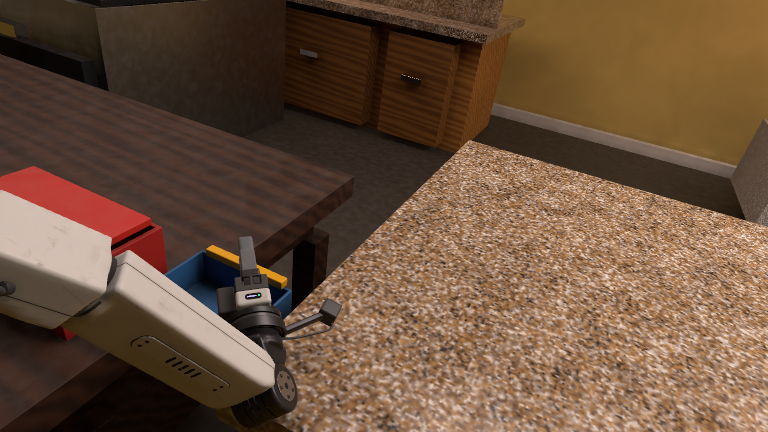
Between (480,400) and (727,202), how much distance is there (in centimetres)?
393.9

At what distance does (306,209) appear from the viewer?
41.63 inches

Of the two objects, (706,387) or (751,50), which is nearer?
(706,387)

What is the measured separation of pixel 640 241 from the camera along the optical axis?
3.358ft

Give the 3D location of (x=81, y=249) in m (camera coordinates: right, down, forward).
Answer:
(-0.232, 0.026, 0.368)

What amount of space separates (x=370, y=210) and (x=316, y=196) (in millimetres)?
1758

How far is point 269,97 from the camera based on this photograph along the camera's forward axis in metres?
3.67

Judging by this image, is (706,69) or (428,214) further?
(706,69)

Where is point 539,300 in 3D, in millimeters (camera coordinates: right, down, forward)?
(261, 142, 807)

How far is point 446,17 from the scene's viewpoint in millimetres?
3489

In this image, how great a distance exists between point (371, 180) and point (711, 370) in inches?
102.24

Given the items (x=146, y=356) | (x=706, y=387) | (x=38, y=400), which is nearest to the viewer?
(x=146, y=356)

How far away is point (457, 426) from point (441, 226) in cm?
45.7

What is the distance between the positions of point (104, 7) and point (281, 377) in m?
2.47

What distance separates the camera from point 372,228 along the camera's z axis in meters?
2.70

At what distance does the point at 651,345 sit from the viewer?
74.7 cm

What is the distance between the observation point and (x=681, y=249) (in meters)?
1.02

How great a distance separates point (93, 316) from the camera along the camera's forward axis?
1.220ft

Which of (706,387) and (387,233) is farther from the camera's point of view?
(387,233)

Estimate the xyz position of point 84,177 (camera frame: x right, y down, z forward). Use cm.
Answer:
(-65.7, -8.4, 105.3)

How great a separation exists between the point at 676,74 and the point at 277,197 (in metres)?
4.13

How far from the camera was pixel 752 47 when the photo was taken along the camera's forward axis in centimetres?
371.8

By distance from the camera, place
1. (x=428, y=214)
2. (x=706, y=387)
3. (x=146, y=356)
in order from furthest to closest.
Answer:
(x=428, y=214)
(x=706, y=387)
(x=146, y=356)
